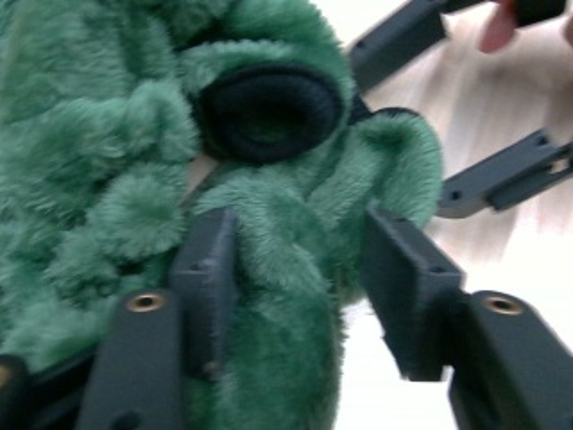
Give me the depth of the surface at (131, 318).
6.1 cm
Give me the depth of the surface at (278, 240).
9.0 cm
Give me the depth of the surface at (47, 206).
7.5 cm
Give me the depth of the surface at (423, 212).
10.2 cm
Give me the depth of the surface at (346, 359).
12.2 cm
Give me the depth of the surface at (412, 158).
10.4 cm
